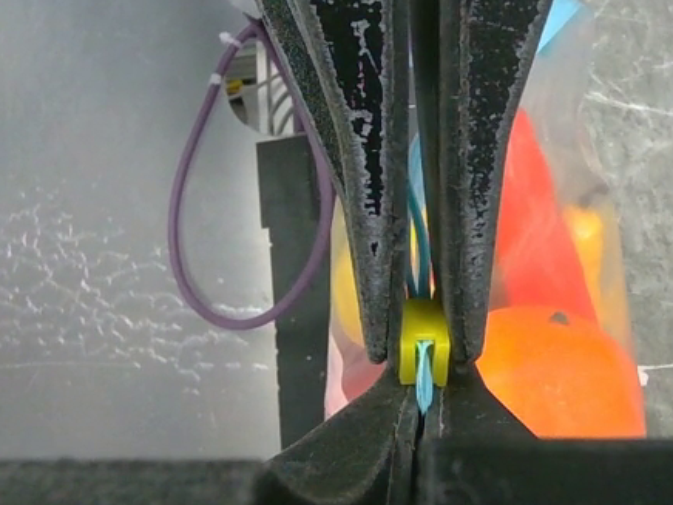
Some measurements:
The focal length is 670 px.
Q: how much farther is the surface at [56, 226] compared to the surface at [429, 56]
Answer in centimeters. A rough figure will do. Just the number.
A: 47
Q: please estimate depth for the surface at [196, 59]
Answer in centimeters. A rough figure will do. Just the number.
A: 55
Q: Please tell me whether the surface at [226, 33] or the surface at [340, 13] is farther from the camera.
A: surface at [226, 33]
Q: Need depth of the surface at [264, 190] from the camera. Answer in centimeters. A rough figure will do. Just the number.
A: 51
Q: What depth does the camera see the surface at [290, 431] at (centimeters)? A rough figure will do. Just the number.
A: 48
